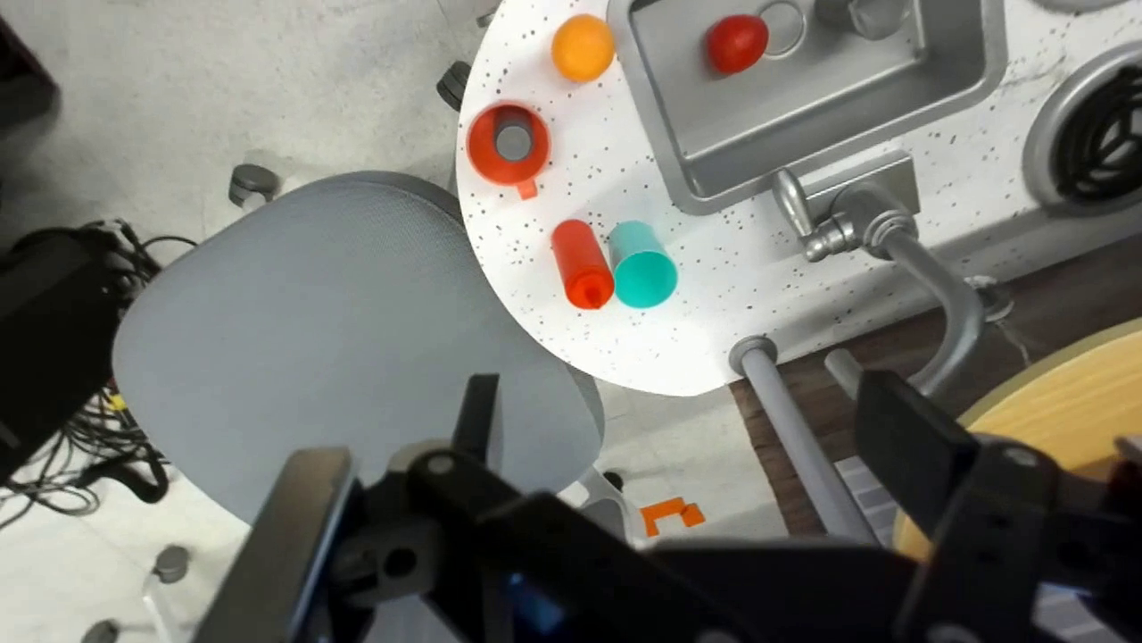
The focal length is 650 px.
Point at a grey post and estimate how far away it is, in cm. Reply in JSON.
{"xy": [794, 430], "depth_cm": 48.6}
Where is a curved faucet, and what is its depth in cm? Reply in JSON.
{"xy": [950, 298], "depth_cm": 39.0}
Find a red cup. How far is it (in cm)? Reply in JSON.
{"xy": [489, 146], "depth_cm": 43.6}
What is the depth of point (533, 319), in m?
0.556
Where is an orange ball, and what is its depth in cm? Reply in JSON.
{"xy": [583, 47], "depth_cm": 41.6}
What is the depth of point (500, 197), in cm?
50.1
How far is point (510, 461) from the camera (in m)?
0.772
